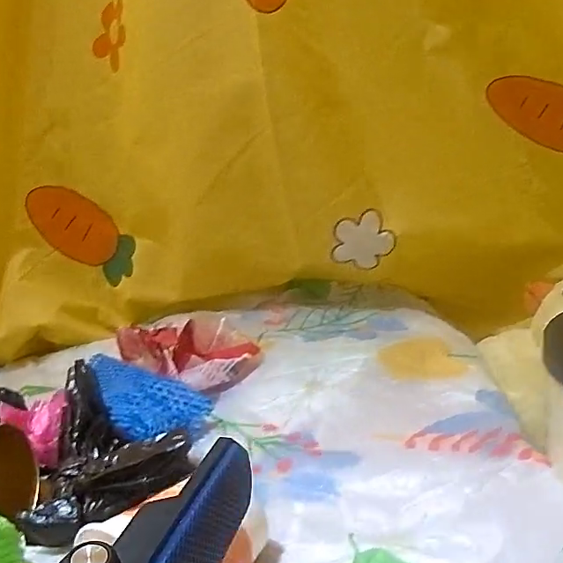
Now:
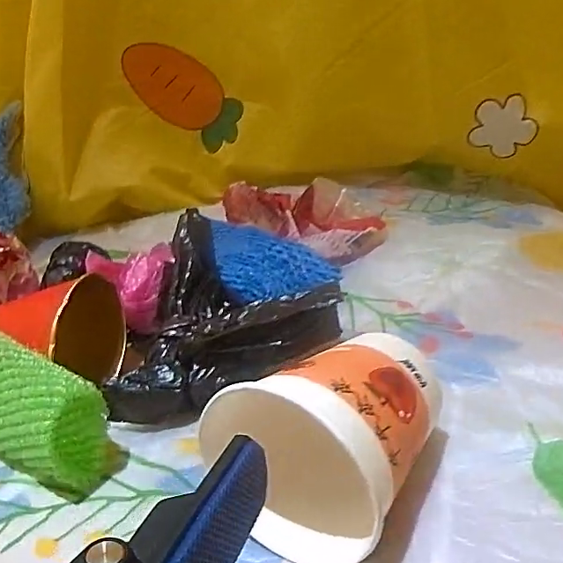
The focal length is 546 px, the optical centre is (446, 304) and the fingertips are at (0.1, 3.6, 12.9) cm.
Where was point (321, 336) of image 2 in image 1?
[180, 470]
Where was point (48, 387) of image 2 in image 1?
out of view
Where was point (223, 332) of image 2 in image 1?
[103, 472]
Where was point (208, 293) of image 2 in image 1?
[96, 435]
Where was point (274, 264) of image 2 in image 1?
[154, 402]
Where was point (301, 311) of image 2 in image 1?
[160, 452]
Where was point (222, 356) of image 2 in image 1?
[106, 491]
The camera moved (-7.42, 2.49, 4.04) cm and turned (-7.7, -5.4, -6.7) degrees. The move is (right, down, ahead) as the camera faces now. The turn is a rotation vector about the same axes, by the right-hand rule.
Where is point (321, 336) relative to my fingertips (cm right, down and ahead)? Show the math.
In image 1: (180, 470)
Lens distortion: too large to triangulate
Depth ≈ 25.3 cm
Right of the camera = (x − centre x) × depth / focal length = (321 − 446) × 25.3 / 546 = -5.8 cm
Down from the camera = (y − centre y) × depth / focal length = (336 − 304) × 25.3 / 546 = 1.5 cm
From the fingertips = (right, down, depth) − fingertips = (-5.8, 1.5, 25.3) − (0.1, 3.6, 12.9) = (-5.9, -2.1, 12.4) cm
Would closing now pinch that exact spot? no
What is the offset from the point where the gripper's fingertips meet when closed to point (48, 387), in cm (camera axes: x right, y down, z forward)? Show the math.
In image 1: out of view, so can't triangulate
Depth ≈ 18.3 cm
Right of the camera ≈ -16.8 cm
Down from the camera ≈ 3.5 cm
From the fingertips = (right, down, depth) − fingertips = (-16.8, 3.5, 18.3) − (0.1, 3.6, 12.9) = (-16.9, -0.1, 5.4) cm
Would closing now pinch that exact spot? no
